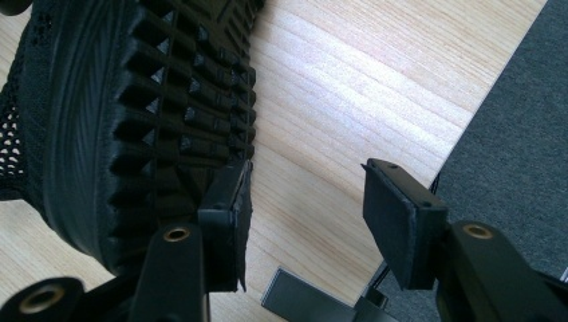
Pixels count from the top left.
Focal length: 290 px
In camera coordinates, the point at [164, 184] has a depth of 90 mm.
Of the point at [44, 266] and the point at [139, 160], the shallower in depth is the point at [139, 160].
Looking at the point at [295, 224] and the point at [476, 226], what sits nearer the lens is the point at [476, 226].
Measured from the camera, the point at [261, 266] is 152 mm away.
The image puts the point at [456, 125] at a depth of 156 mm.
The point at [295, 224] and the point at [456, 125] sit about 102 mm from each other.
